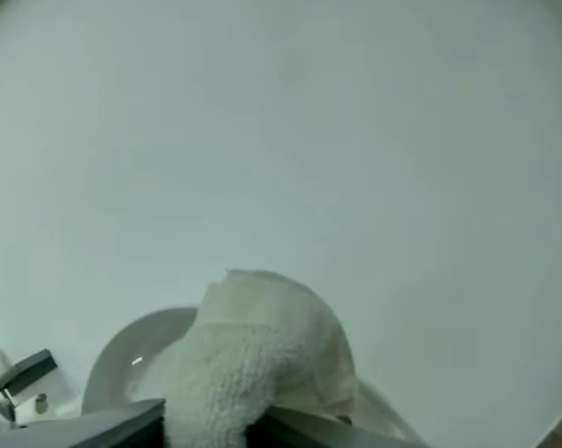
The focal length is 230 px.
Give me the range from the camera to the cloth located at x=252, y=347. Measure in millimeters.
72 mm.
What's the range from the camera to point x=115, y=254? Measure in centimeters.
33.5 cm.
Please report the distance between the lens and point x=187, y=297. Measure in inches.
13.3 in.
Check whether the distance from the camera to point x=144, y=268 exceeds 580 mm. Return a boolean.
False
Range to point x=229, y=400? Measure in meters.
0.061 m.
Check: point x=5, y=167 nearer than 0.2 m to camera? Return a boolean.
False
